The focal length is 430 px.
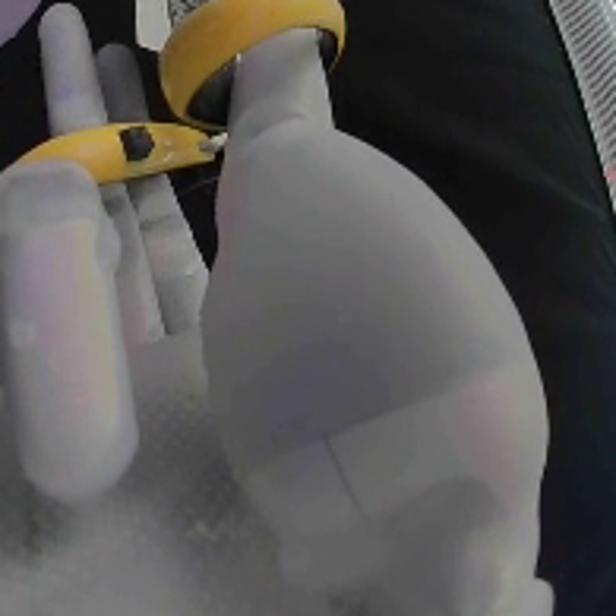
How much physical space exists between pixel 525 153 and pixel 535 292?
31.0 centimetres

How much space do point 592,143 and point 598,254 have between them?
315 millimetres

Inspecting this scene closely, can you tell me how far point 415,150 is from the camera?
94.1cm

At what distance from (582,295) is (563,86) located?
0.556 m

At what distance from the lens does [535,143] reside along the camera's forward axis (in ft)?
3.629

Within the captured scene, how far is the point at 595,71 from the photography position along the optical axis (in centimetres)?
116.8

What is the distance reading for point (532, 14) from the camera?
3.930ft

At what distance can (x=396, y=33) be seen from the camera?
94.6 centimetres

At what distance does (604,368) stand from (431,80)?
834mm

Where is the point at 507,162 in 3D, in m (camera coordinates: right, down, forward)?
(0.539, -0.277, 1.052)

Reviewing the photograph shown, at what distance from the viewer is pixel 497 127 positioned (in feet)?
3.454

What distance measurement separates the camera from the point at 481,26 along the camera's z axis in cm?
107.8

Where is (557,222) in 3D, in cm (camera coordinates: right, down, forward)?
(70.9, -14.6, 110.4)

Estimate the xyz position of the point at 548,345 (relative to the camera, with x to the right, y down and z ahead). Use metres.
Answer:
(0.615, 0.113, 1.045)

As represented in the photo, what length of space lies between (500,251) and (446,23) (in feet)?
1.677

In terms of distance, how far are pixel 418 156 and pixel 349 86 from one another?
0.686ft

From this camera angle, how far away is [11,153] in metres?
0.539

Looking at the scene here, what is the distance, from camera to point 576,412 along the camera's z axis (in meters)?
1.059
